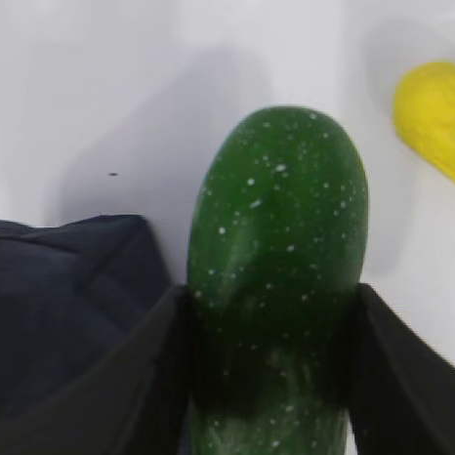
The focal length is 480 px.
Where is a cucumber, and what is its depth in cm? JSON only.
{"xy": [280, 231], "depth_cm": 9.6}
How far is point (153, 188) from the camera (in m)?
0.317
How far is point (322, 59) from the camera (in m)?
0.272
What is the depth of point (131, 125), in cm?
31.9
